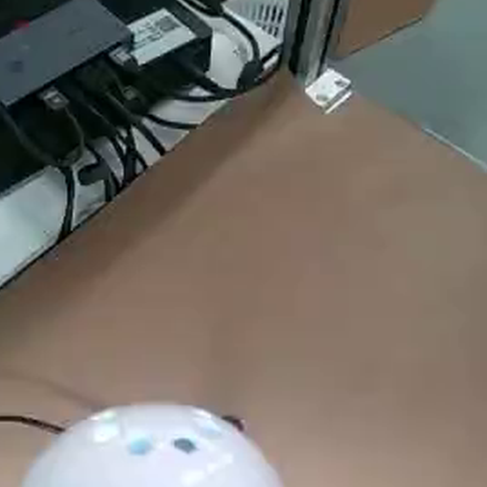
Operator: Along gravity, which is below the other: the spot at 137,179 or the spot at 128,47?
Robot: The spot at 137,179
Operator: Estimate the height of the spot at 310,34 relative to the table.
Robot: Approx. 2.6 inches
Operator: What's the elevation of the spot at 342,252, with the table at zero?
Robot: Approx. 0.0 inches
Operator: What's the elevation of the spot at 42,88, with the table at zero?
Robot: Approx. 2.7 inches
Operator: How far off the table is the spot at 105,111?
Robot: Approx. 1.5 inches
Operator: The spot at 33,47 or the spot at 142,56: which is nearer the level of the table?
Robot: The spot at 142,56
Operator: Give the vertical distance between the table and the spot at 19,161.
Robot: Approx. 0.7 inches
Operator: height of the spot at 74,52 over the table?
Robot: Approx. 2.9 inches
